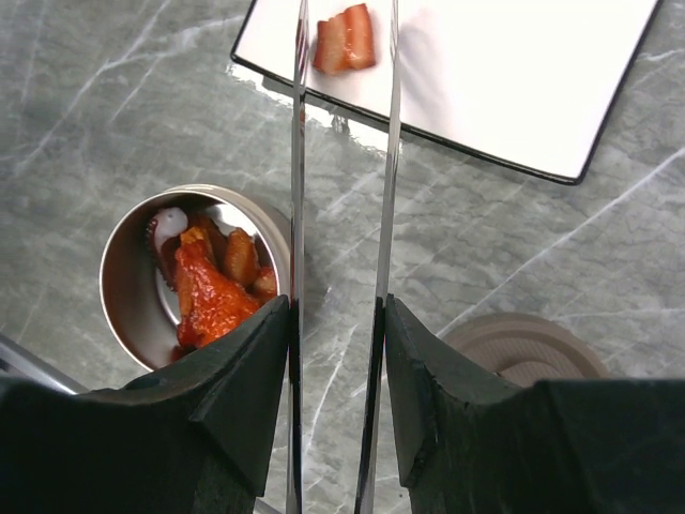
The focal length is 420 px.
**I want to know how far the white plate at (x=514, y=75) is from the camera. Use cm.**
23 centimetres

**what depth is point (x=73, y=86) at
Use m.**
0.29 metres

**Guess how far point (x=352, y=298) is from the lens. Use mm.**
274 millimetres

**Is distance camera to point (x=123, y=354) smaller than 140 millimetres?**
no

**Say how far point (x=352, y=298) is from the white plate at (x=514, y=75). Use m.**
0.16 metres

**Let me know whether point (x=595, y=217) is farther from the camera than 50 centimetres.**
no

